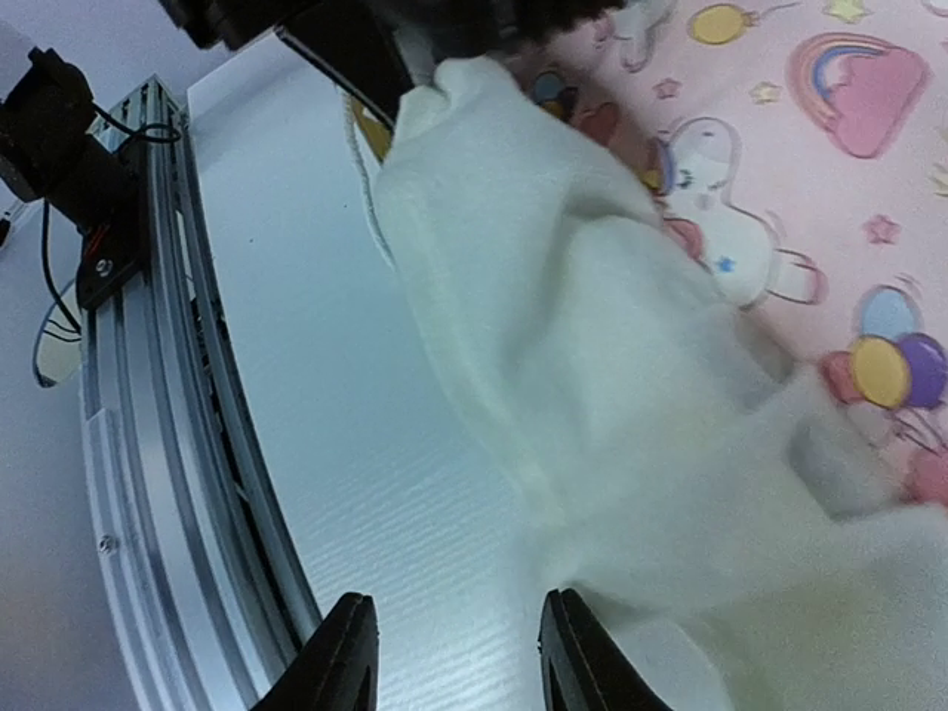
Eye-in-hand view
Compared with the fingertips, the pink cloth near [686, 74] sits off to the side by 0.060m right.
According to the wrist camera, the pink cloth sits relative to the claw's center line at 0.105m up.
The along-axis distance from the fingertips to the pink cloth works out to 0.071m.
